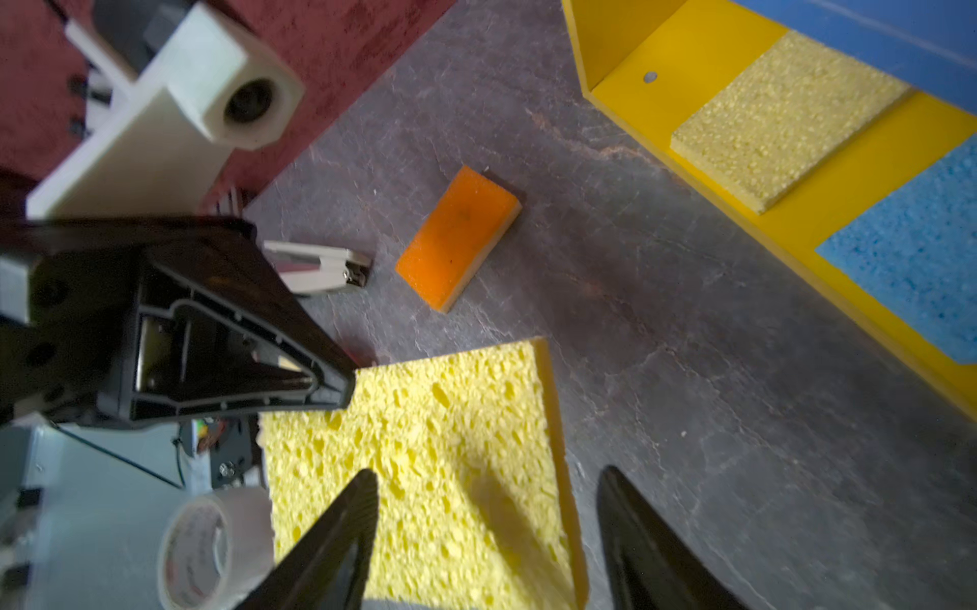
Give the fingertip-relative position of the pale yellow sponge seen at <805, 96>, gripper frame. [mm] Just the number. Count right and down and forward as positive.

198, -98, 178

am I lined up on the orange sponge seen at <476, 210> to within 30 mm
Return a boolean.

true

Given the gripper's current pointing direction, how far ahead of the fingertips is the orange sponge seen at <476, 210>? [mm] Just the number.

243

